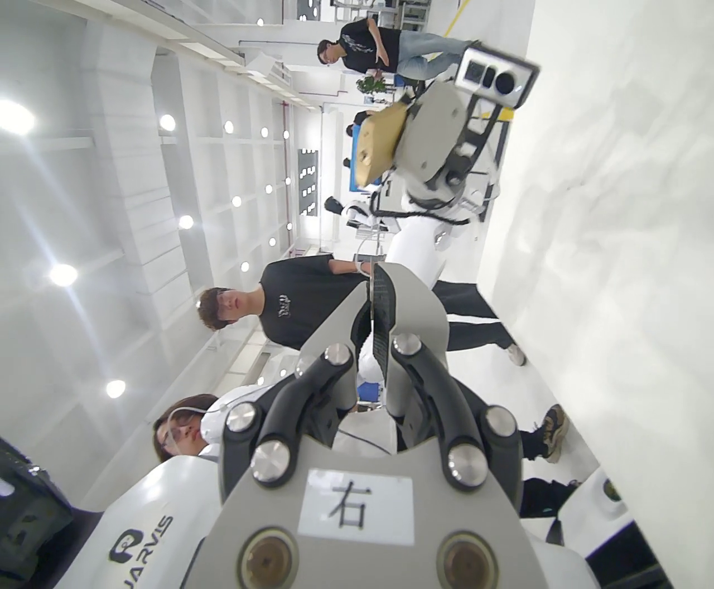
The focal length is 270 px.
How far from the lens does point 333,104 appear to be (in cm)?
685.2

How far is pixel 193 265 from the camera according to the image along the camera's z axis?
17.463 ft

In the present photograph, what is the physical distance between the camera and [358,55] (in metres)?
2.504

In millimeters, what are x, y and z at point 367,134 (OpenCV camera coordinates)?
(8, -122, 217)

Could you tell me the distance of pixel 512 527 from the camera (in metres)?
0.054

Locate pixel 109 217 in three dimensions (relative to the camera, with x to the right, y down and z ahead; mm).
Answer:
(-3506, -921, 3593)

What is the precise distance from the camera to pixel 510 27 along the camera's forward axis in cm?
201.1

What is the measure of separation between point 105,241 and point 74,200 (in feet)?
2.182

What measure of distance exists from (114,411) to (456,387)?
552.4 centimetres

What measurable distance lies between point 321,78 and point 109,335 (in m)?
6.891

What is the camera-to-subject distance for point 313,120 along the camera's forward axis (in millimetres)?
7175

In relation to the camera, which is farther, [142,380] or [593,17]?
[142,380]

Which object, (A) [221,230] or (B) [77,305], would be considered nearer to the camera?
(B) [77,305]

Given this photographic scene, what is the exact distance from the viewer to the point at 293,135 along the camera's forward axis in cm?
745.0

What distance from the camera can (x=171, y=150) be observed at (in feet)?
15.184

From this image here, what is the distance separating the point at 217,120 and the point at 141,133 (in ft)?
7.227

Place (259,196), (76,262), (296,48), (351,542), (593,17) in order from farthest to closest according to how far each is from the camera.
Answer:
1. (259,196)
2. (296,48)
3. (76,262)
4. (593,17)
5. (351,542)

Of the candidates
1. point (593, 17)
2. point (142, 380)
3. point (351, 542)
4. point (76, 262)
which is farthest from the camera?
point (142, 380)

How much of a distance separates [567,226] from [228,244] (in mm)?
6804

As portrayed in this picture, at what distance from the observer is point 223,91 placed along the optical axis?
548.9cm

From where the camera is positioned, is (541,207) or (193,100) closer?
(541,207)

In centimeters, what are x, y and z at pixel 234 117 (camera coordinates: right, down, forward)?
(-282.8, -378.8, 600.5)

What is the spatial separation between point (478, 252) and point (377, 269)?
2.687 metres
